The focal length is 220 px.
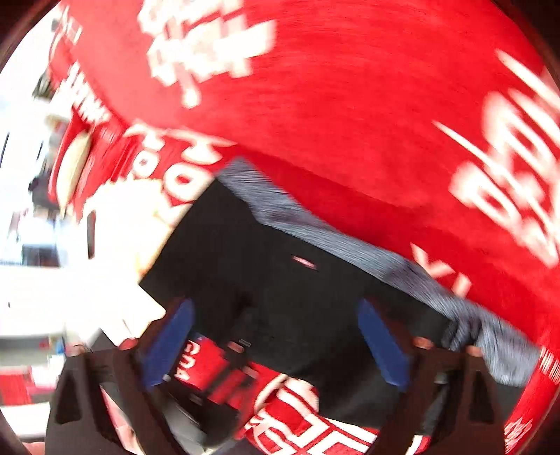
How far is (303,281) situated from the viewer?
265 millimetres

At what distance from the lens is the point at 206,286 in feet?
0.733

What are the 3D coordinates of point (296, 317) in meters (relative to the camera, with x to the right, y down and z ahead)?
(0.027, 0.100, 0.258)

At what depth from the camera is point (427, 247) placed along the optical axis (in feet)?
0.779

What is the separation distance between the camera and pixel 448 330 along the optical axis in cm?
18.7

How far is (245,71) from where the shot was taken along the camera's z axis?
6.23 inches

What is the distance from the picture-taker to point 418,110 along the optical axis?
109 millimetres

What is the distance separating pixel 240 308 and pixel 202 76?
26.8 centimetres

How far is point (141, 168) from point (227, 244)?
1.324ft

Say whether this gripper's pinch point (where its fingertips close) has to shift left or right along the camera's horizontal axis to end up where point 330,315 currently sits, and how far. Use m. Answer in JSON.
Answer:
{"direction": "right", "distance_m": 0.068}

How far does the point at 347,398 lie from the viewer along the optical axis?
7.86 inches

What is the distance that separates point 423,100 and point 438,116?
0.015 m

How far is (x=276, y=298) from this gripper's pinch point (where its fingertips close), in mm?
137

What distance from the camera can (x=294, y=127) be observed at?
0.206m

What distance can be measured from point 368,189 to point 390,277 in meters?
0.111

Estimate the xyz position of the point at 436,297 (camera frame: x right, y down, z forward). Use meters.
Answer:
(0.193, 0.071, 0.197)

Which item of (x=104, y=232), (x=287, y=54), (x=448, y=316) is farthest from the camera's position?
(x=104, y=232)

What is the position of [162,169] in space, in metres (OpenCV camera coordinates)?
(-0.258, -0.158, 0.427)

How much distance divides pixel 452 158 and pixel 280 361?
11.44 inches

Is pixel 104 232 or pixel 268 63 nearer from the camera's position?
pixel 268 63

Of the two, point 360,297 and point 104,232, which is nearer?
point 360,297

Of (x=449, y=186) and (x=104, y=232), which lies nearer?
(x=449, y=186)

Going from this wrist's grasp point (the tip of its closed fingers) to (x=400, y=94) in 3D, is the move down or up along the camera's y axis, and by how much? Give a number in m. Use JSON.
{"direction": "up", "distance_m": 0.138}

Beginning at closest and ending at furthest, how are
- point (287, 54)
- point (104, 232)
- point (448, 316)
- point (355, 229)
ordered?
point (287, 54)
point (448, 316)
point (355, 229)
point (104, 232)

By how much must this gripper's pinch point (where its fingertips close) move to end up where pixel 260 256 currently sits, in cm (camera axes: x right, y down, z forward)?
(-2.0, -1.4, 13.5)

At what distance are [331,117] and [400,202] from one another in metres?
0.130

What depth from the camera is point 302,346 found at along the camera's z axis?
0.814 feet
